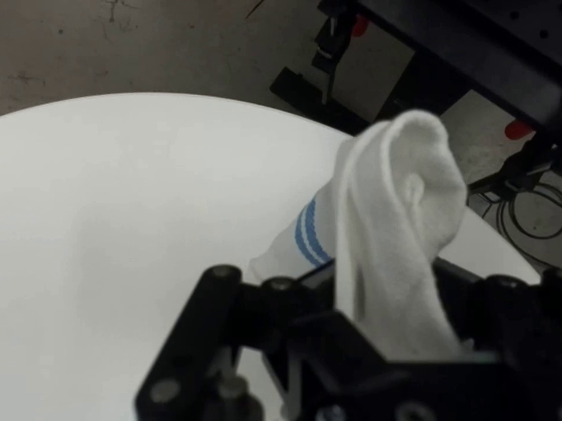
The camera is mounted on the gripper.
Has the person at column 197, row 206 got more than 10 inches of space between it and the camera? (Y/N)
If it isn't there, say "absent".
absent
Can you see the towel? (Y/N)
Y
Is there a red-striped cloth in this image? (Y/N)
N
